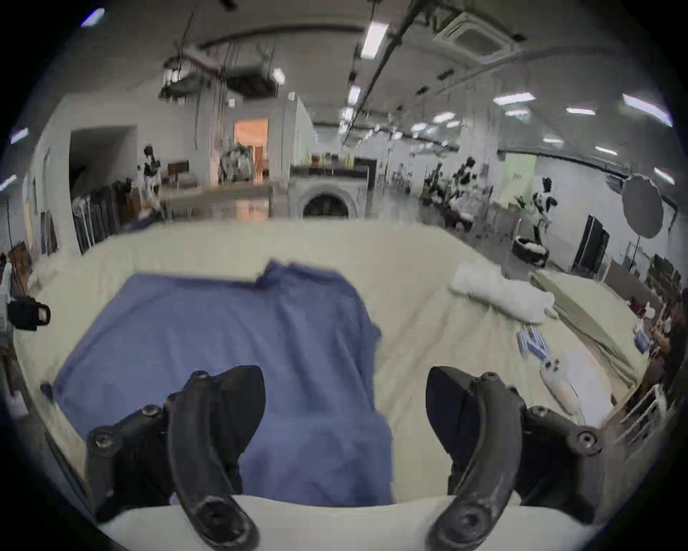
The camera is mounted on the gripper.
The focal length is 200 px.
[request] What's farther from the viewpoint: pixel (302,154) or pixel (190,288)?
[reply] I think pixel (302,154).
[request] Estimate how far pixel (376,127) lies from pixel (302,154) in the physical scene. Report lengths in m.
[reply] They're about 2.964 m apart.
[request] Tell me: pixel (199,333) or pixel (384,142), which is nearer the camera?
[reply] The nearer one is pixel (199,333).
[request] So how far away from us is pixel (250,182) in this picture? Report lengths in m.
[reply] The camera is 1.143 m from pixel (250,182).
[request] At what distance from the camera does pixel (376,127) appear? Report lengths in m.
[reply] 6.268 m, roughly.
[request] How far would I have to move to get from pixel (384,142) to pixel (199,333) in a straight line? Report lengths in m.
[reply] Roughly 8.211 m in a straight line.
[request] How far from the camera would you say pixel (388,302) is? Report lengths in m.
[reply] Its depth is about 0.424 m.
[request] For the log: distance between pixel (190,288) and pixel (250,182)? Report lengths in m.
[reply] 1.002 m or so.
